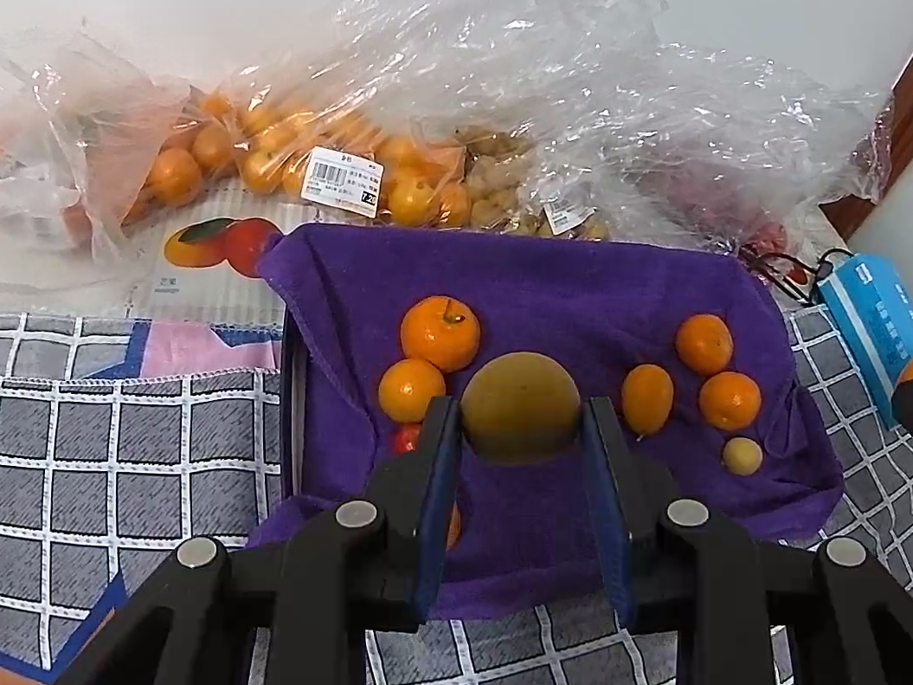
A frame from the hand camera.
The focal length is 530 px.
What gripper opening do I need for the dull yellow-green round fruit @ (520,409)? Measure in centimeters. 2.6 centimetres.
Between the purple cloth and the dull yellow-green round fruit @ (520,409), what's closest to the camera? The dull yellow-green round fruit.
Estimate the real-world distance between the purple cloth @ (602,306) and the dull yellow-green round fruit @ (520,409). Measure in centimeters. 25.7 centimetres.
